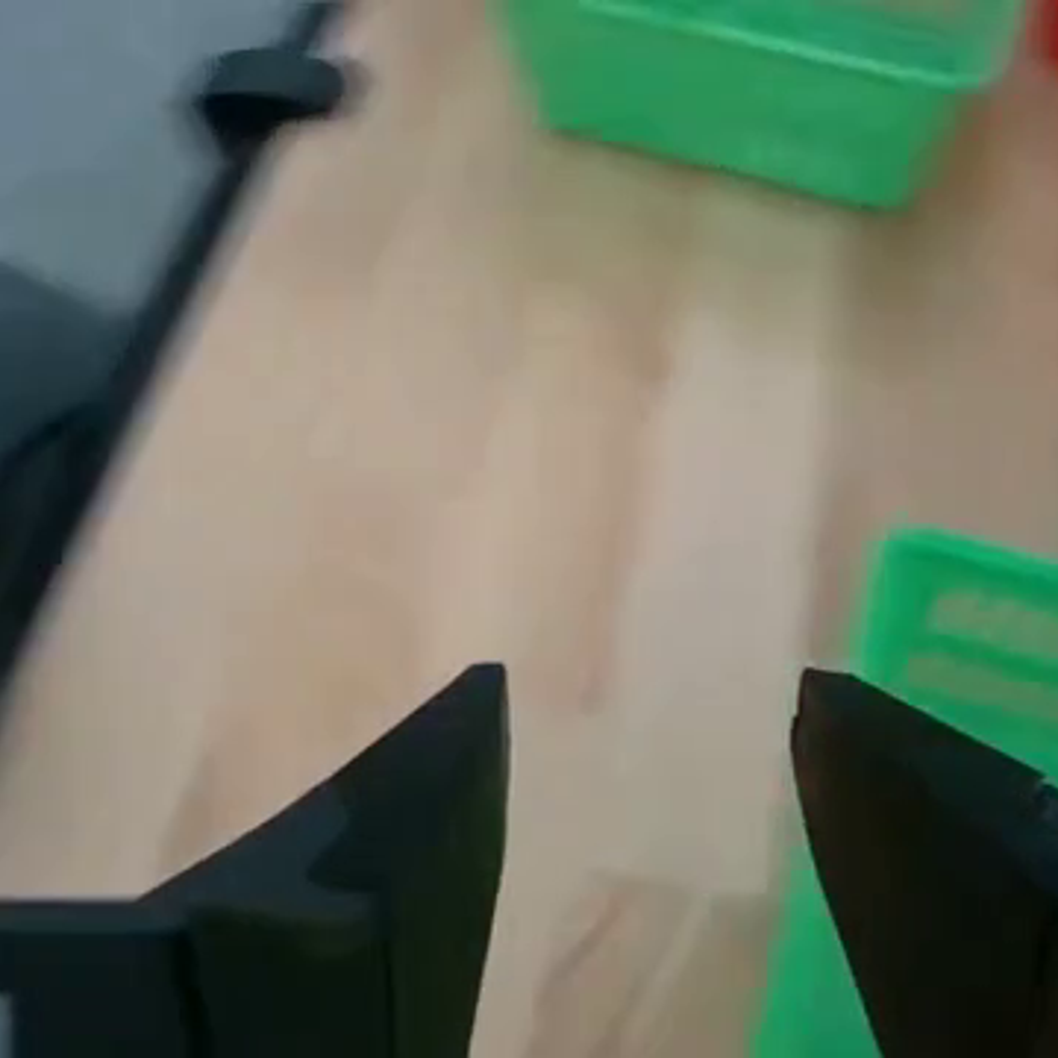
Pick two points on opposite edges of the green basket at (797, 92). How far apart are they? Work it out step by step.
Real span ≈ 12.8 cm
Edges: (539, 102), (959, 102)
Span in the image = 959 − 539 = 420 px
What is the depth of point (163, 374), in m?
0.276
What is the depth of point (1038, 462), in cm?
24.1
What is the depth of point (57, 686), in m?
0.231
